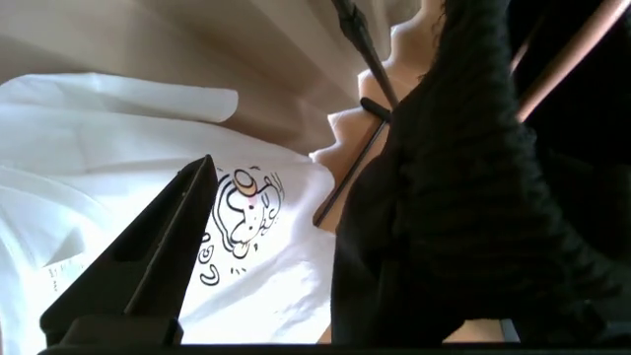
Q1. Pixel x=59, y=69 and pixel x=174, y=150: which one is nearer to the camera?
A1. pixel x=59, y=69

Q2. Pixel x=381, y=124 and pixel x=243, y=36: which one is nearer to the camera?
A2. pixel x=243, y=36

Q3. Pixel x=188, y=143 and pixel x=103, y=196: which one is nearer to the camera?
A3. pixel x=103, y=196

Q4. Estimate the distance from the camera to pixel x=302, y=288. [inches]
A4. about 22.8 in

Q5. Find the distance between pixel x=302, y=288 and pixel x=243, y=36. [inches]
A5. about 18.5 in

